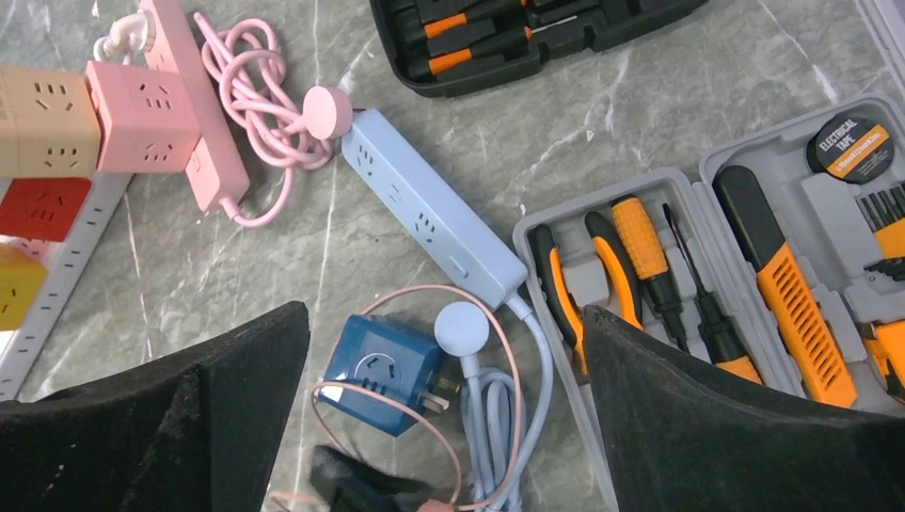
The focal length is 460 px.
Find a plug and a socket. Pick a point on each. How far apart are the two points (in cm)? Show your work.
Plug: at (387, 360), depth ≈ 29.0 cm
Socket: at (485, 269), depth ≈ 29.7 cm
Difference across the image ≈ 8.3 cm
Depth difference = 29.7 - 29.0 = 0.7 cm
Distance = sqrt(difference across the image^2 + depth difference^2) = sqrt(8.3^2 + 0.7^2) = 8.3 cm
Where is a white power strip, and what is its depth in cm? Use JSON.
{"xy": [64, 256], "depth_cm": 39.7}
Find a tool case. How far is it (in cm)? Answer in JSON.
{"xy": [812, 200], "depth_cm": 29.0}
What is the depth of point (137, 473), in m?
0.071
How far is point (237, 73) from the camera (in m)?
0.370
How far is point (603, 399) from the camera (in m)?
0.124
